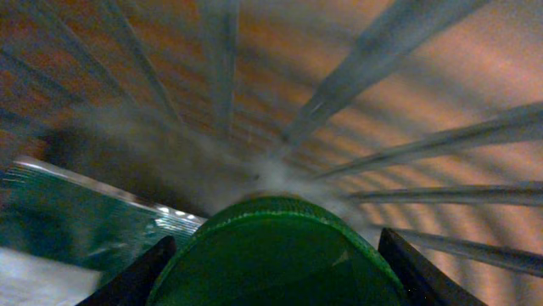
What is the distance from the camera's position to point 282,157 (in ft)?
0.569

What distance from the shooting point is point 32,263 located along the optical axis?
13.7cm

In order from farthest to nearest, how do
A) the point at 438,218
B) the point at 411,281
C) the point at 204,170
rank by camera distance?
the point at 204,170
the point at 438,218
the point at 411,281

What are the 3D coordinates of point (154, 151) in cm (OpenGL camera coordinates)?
(-7.9, 0.1, -18.5)

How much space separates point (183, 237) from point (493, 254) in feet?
0.509

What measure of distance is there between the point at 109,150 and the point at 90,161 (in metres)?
0.014

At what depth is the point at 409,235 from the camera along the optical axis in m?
0.157

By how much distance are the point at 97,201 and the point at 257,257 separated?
4.85 inches

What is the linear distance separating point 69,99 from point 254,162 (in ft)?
0.395

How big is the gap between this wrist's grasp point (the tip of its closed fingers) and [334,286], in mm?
30

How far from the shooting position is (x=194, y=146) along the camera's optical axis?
188 millimetres

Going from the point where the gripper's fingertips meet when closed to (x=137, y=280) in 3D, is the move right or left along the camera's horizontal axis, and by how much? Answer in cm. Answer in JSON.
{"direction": "left", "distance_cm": 3.0}

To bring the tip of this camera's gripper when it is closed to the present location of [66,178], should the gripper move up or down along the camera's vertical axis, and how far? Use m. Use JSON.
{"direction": "up", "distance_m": 0.020}

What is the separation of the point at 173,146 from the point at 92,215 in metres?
0.062

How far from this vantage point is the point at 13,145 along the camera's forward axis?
14.9 cm

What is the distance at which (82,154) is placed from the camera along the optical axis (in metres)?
0.177

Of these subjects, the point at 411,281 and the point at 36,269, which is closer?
the point at 411,281

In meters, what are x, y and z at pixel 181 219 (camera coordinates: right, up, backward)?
(-0.055, -0.040, -0.166)

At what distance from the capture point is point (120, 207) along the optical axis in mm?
155

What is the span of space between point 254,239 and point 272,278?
0.011 meters

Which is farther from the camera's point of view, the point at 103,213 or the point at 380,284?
the point at 103,213

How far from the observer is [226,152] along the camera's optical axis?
0.621 ft

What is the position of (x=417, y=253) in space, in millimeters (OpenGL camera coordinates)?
(39, -27, -74)

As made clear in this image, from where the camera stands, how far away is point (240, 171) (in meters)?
0.192

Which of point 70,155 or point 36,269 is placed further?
point 70,155

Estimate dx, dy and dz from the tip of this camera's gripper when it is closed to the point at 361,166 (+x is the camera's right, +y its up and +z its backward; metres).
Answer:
(0.043, 0.028, -0.036)

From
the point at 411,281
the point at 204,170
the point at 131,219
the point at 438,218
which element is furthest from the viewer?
the point at 204,170
